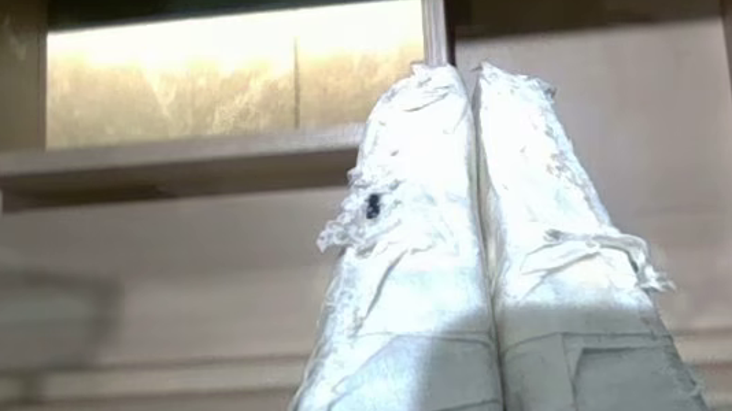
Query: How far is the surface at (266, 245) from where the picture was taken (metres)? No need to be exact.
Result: 0.81
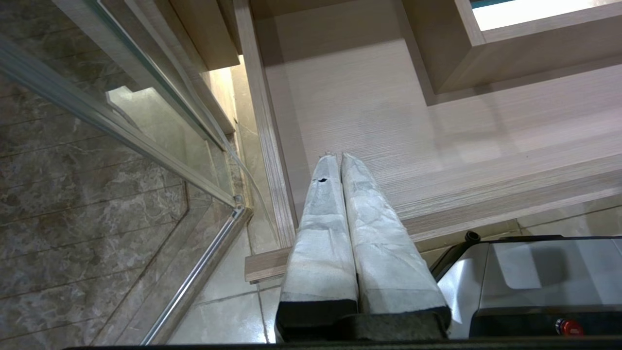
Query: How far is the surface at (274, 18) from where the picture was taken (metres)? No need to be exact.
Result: 0.51
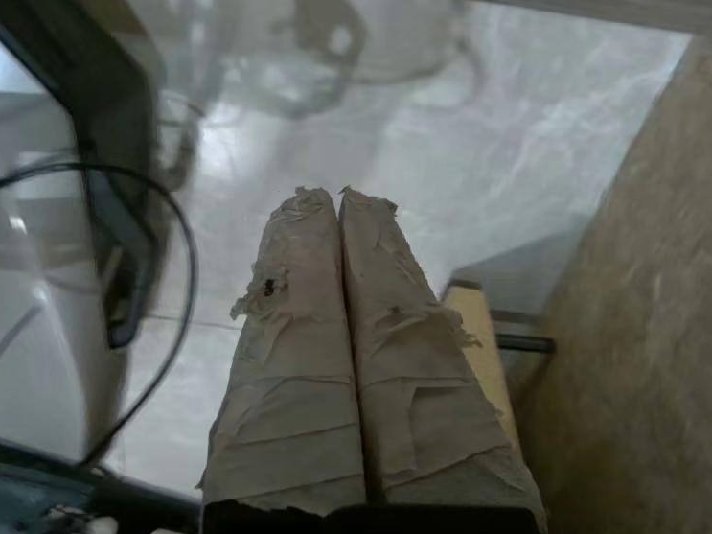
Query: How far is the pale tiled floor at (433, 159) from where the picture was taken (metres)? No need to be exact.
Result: 0.66
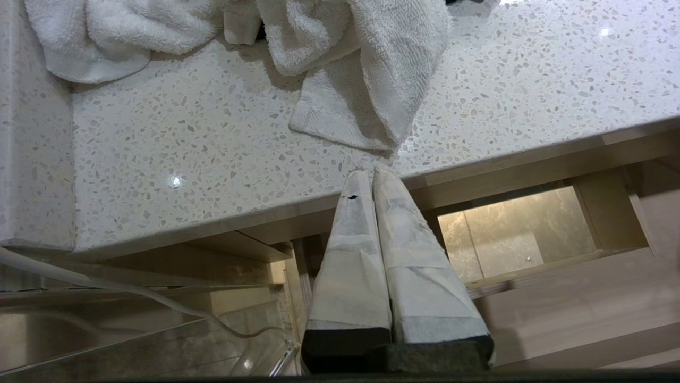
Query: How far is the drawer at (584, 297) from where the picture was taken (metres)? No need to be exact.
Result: 0.74
